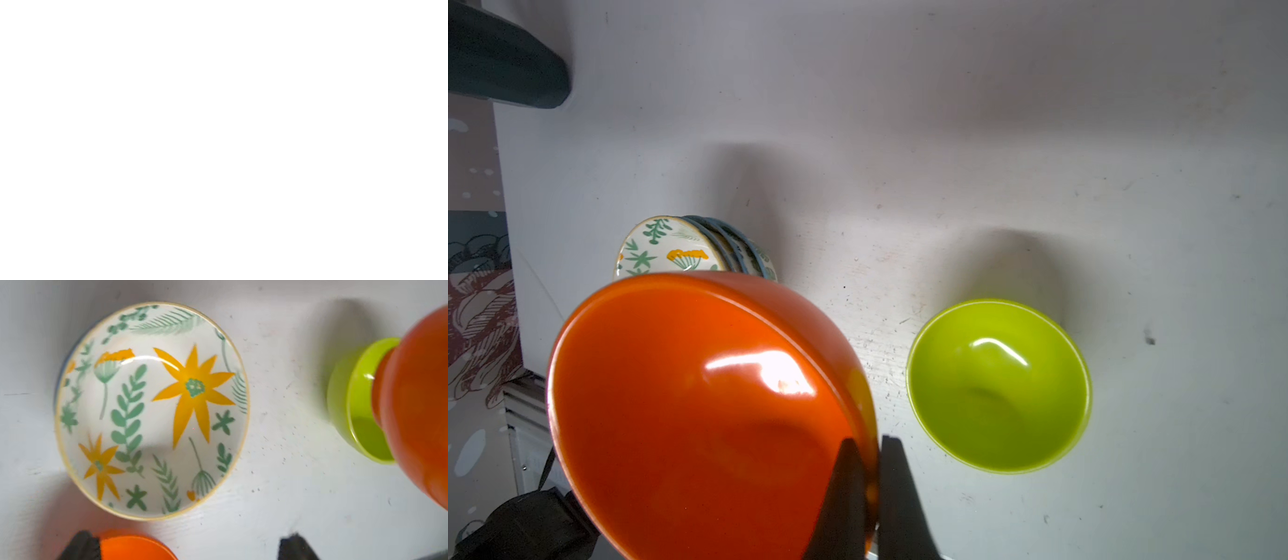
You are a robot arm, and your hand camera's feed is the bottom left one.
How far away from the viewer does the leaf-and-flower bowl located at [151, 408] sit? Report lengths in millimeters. about 263 millimeters
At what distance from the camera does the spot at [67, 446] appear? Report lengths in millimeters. about 199 millimeters
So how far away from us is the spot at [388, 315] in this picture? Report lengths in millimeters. about 419 millimeters
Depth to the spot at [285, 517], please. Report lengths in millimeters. about 397 millimeters
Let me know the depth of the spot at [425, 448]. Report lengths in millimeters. about 187 millimeters
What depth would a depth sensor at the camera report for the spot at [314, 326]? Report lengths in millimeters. about 375 millimeters
